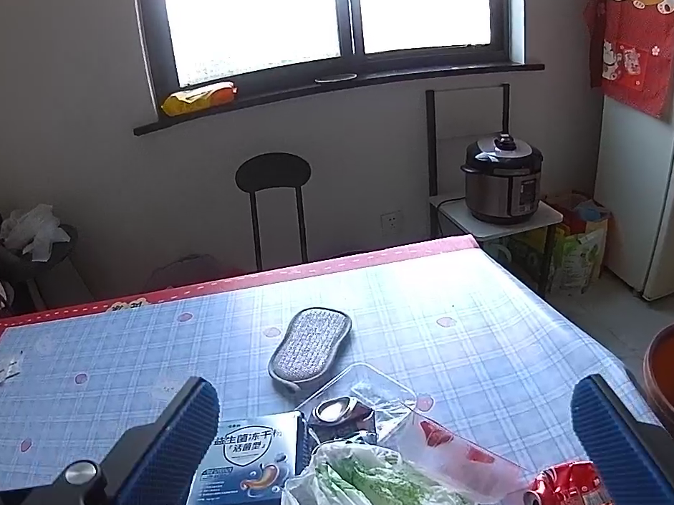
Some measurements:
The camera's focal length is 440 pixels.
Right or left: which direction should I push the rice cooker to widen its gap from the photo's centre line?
right

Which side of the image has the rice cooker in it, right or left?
right

